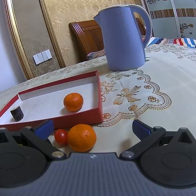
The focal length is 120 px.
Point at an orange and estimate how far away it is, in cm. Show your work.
Location: (73, 104)
Opposite edges: (63, 102), (83, 102)
Size in pixels = 83 - 63 = 20 px
Physical size ~ 4.3 cm
Depth = focal length * physical size / size in pixels = 120 * 4.3 / 20 = 25.8 cm
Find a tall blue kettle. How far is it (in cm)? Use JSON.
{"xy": [124, 37], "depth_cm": 35.9}
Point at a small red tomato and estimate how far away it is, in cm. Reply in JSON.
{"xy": [61, 137], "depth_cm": 17.5}
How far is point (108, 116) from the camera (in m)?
0.219
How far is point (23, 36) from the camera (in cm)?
84.0
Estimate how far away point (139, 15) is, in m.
2.159
